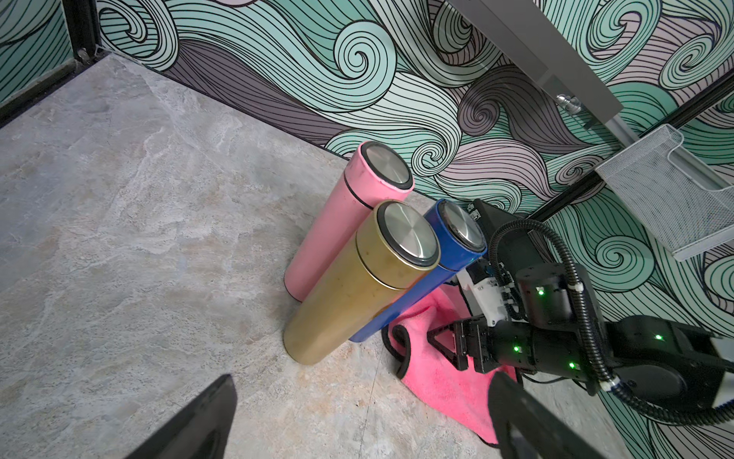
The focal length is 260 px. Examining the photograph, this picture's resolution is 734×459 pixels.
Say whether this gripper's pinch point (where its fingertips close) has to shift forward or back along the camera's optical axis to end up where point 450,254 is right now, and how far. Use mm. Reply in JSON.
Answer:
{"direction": "forward", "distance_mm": 140}

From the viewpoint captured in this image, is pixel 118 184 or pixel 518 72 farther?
pixel 518 72

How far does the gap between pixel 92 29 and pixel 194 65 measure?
0.148 m

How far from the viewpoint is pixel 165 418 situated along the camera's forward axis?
0.234m

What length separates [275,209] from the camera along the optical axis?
1.431 ft

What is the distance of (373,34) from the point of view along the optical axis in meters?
0.505

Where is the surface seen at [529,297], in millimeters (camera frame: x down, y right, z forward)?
(72, 202, 309)

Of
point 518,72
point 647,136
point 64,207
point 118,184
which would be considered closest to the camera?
point 64,207

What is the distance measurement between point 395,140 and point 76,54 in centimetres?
63.0

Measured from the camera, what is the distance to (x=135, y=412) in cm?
22.7

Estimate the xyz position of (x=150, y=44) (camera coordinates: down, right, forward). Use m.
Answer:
(-0.333, -0.396, 0.480)

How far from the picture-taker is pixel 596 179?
77.1cm

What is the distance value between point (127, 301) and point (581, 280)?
48.6 centimetres

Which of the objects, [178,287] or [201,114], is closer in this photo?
[178,287]

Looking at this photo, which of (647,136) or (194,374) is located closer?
(194,374)

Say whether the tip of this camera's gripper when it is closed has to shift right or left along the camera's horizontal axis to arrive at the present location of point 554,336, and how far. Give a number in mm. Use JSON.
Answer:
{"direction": "right", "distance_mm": 230}

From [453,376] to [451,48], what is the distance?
0.587 metres

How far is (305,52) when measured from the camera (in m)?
0.515

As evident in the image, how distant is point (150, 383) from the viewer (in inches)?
9.52

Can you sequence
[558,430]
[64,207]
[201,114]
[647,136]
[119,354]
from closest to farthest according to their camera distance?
[558,430], [119,354], [64,207], [201,114], [647,136]

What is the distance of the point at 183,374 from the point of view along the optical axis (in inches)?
10.13

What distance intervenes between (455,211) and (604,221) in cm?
79.7

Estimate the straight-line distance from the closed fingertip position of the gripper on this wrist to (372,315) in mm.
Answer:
139

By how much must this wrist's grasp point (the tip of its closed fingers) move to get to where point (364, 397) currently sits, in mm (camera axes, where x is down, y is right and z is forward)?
(148, 3, 239)

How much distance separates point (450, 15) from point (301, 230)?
0.476 metres

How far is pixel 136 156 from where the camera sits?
36.5 centimetres

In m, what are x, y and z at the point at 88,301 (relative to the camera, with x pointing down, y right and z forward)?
(0.063, -0.270, 0.253)
